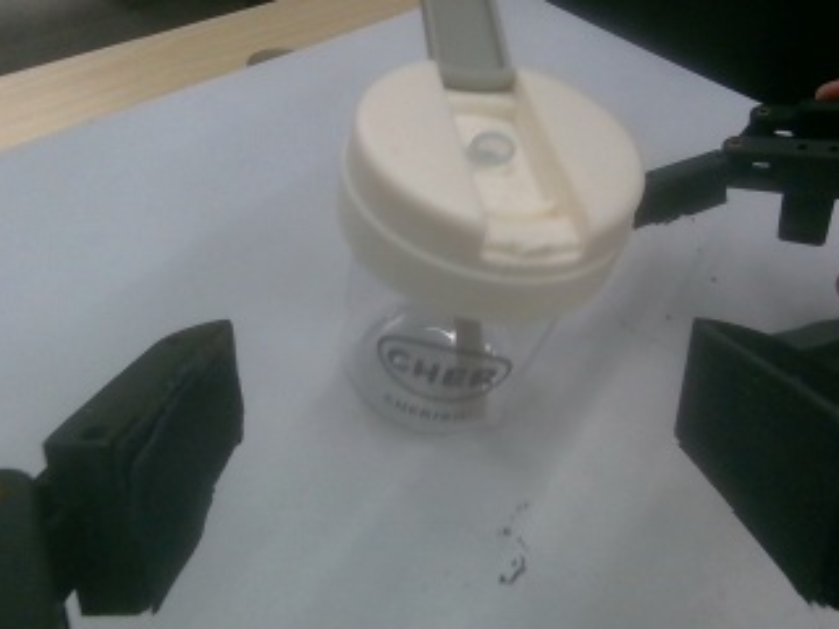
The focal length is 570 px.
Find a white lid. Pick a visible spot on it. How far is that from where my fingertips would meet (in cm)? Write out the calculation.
Where the fingertips would meet: at (452, 352), depth ≈ 11.4 cm
White lid: at (494, 176), depth ≈ 14.2 cm
Ahead = object depth − fingertip depth = 14.2 − 11.4 = 2.8 cm
Right of the fingertips ≈ 1.3 cm
Down from the fingertips ≈ -4.2 cm
Straight-line distance = √(ahead² + right² + down²) = √(2.8² + 1.3² + (-4.2)²) = 5.2 cm
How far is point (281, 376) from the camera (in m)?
0.227
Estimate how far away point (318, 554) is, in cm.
18.7
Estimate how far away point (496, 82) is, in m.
0.168
